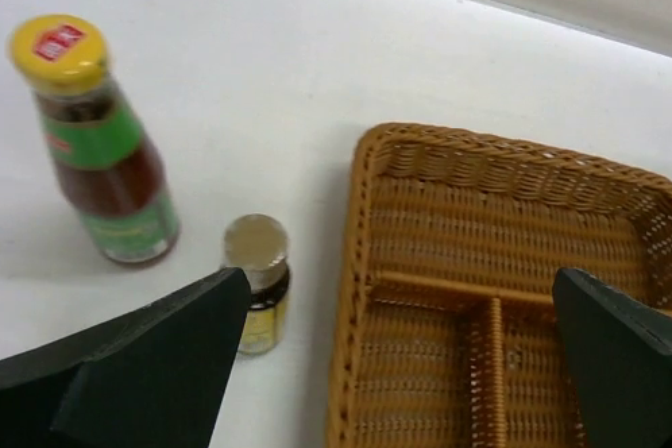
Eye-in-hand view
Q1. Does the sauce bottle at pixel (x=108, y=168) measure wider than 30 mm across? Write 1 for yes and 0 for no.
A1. 1

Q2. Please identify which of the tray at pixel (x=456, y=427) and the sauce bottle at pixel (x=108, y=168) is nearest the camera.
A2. The sauce bottle.

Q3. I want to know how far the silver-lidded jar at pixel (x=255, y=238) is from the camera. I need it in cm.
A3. 23.3 cm.

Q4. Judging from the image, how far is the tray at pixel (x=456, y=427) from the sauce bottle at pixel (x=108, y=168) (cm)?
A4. 27.0 cm.

